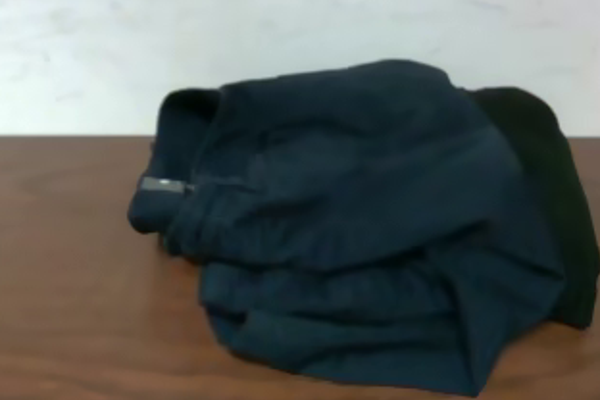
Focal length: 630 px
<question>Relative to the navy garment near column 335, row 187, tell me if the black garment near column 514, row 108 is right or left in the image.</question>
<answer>Right</answer>
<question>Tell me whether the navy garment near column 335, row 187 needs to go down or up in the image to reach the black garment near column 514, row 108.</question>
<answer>Up</answer>
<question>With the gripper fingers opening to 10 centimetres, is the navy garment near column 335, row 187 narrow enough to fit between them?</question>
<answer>No</answer>
